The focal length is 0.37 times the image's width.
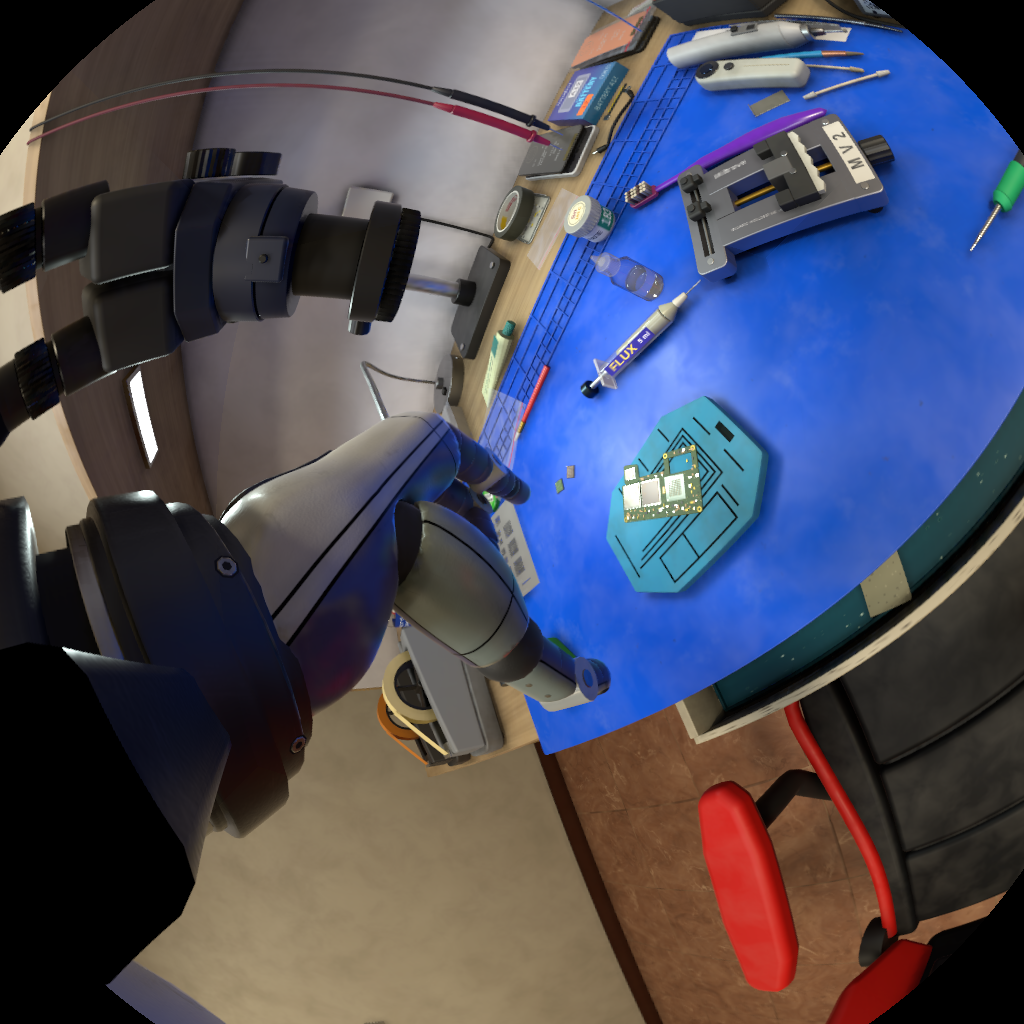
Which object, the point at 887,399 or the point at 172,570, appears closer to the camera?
the point at 172,570

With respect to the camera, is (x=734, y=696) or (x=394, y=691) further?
(x=394, y=691)

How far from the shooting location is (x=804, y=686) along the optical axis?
180mm

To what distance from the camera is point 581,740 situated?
297 mm

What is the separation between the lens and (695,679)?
201 mm

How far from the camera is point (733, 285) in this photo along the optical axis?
0.564 ft

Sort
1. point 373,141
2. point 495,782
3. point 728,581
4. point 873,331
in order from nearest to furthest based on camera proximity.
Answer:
point 873,331 < point 728,581 < point 373,141 < point 495,782

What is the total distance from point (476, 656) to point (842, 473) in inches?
6.97

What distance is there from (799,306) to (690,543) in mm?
152

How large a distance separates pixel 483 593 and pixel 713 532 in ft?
0.513

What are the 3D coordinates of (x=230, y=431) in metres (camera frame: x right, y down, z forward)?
(-0.582, -0.167, 0.615)

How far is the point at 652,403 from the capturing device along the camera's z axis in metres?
0.242

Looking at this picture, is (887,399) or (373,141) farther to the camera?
(373,141)

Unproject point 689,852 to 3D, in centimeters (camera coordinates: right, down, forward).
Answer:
(62.0, 119.0, 82.3)

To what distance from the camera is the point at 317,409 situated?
663mm

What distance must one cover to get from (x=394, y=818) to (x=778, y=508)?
1749mm

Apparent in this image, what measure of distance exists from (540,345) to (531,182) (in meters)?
0.300

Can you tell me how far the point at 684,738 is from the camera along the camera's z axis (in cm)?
96.9

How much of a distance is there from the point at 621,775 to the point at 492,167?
182.3 cm

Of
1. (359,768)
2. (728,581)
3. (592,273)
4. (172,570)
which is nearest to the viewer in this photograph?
(172,570)

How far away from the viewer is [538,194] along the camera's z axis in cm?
36.7

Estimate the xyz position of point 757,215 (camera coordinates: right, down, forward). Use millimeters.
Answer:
(136, -164, 130)

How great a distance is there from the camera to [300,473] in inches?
2.78
